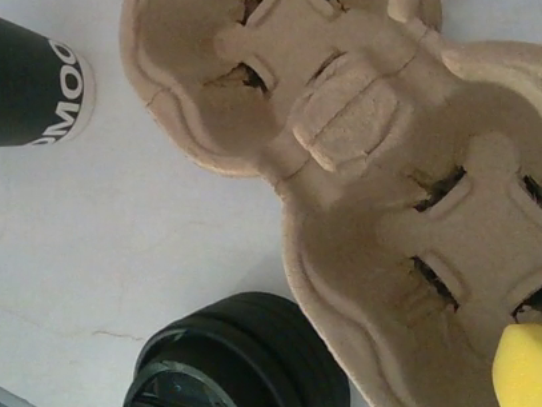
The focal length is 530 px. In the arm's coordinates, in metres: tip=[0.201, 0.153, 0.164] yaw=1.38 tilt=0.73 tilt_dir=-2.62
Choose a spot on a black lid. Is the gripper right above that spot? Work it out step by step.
Black lid: pixel (233, 399)
Going straight down, the gripper lands at: (377, 275)
Error right in the picture ~ -0.053 m
Error up in the picture ~ -0.050 m
Picture right, in the arm's axes = (cos(yaw), sin(yaw)) = (cos(1.38), sin(1.38)) = (0.190, 0.982)
Picture up, in the arm's axes = (-sin(yaw), cos(yaw)) = (-0.982, 0.190)
Move = error right * picture right + error up * picture up = -0.053 * (0.190, 0.982) + (-0.050) * (-0.982, 0.190) = (0.039, -0.062) m
Goal = tip + move = (0.201, 0.153) + (0.039, -0.062) = (0.240, 0.091) m
Distance to move = sqrt(0.039**2 + (-0.062)**2) = 0.073 m
Lined up (within 0.02 m)? 0.073 >= 0.02, so no
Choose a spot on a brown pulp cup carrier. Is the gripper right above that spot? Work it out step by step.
Brown pulp cup carrier: pixel (366, 106)
Going straight down, the gripper lands at: (377, 275)
Error right in the picture ~ 0.002 m
Error up in the picture ~ 0.053 m
Picture right, in the arm's axes = (cos(yaw), sin(yaw)) = (cos(1.38), sin(1.38)) = (0.190, 0.982)
Picture up, in the arm's axes = (-sin(yaw), cos(yaw)) = (-0.982, 0.190)
Move = error right * picture right + error up * picture up = 0.002 * (0.190, 0.982) + 0.053 * (-0.982, 0.190) = (-0.052, 0.012) m
Goal = tip + move = (0.201, 0.153) + (-0.052, 0.012) = (0.149, 0.165) m
Distance to move = sqrt((-0.052)**2 + 0.012**2) = 0.053 m
Lined up (within 0.02 m)? 0.053 >= 0.02, so no
